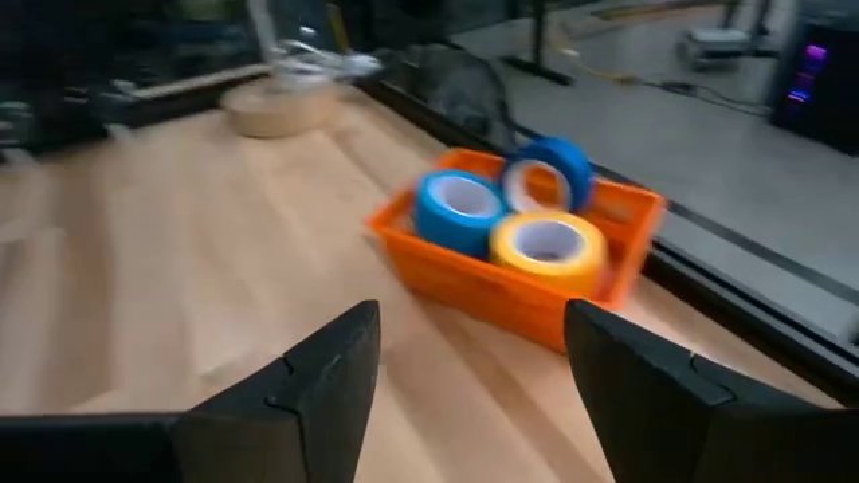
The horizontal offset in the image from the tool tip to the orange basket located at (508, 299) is 2.7 centimetres to the right.
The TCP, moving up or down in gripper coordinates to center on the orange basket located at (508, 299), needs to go 6.0 centimetres down.
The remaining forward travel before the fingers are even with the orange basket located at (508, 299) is 12.1 centimetres.
